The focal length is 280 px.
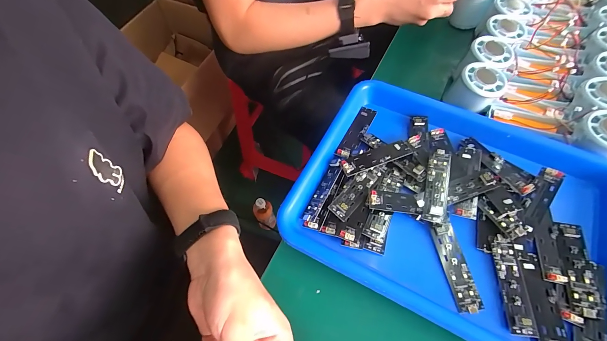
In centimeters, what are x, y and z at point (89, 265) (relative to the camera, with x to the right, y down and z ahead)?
(-18.4, 8.2, 23.8)

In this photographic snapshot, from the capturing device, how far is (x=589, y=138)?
32.2 cm

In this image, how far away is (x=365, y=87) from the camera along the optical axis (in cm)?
38.7

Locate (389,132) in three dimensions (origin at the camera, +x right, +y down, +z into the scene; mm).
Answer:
(117, -51, 375)

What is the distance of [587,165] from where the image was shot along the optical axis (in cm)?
32.2

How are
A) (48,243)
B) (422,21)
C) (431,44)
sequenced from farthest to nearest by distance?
(431,44) → (422,21) → (48,243)

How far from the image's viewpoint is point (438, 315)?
24.8cm

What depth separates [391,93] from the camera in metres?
0.38

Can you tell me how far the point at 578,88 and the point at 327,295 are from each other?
0.41 metres

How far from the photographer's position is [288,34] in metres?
0.47

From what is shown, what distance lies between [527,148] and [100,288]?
1.609 ft

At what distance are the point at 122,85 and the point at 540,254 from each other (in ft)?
1.43

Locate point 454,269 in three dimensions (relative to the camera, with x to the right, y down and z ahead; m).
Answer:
(0.155, 0.101, 0.285)

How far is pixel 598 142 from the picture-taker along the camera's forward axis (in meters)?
0.32

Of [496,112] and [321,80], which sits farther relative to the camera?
[321,80]

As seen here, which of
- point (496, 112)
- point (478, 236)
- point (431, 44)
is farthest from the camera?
point (431, 44)

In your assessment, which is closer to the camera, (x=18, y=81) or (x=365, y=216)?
(x=18, y=81)

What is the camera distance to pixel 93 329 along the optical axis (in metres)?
0.27

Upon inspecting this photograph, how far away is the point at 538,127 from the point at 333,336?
1.167 feet

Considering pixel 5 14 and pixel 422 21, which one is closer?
pixel 5 14

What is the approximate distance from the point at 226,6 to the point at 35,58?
311mm

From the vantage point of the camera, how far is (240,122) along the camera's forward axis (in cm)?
97.6

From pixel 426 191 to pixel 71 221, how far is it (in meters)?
0.33
